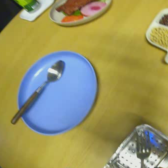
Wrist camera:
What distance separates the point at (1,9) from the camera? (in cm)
The point at (1,9) is at a depth of 82.8 cm.
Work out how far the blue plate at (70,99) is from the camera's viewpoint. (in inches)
From where the picture was taken, the blue plate at (70,99) is about 13.5 in away.
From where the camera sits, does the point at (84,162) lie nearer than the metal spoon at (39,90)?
yes
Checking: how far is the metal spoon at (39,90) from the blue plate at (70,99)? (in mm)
The 3D distance between the metal spoon at (39,90) and the blue plate at (70,99) comes to 83 mm.
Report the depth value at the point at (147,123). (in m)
In camera coordinates, the point at (147,123) has a depth of 0.264 m.
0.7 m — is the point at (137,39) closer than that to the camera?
yes
